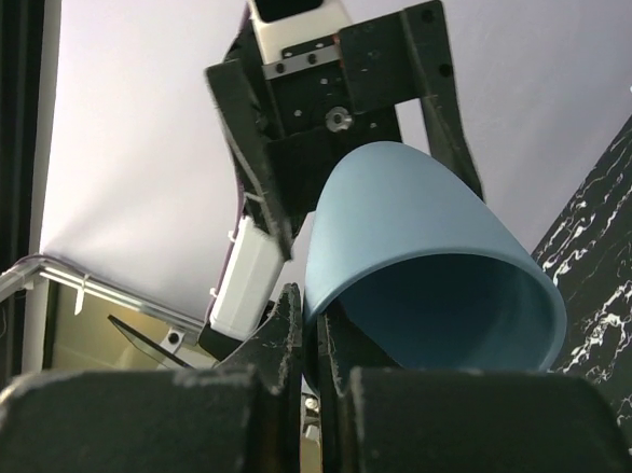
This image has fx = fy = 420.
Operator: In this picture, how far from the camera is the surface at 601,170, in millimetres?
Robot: 652 mm.
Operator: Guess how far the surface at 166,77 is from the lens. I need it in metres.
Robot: 0.727 m.
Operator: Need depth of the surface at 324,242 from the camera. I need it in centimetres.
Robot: 13.3 cm.
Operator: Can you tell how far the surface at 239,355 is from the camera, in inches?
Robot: 3.3 in.
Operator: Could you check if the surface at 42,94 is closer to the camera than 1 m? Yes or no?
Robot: No.
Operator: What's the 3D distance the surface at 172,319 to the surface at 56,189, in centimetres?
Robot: 36.6 cm.
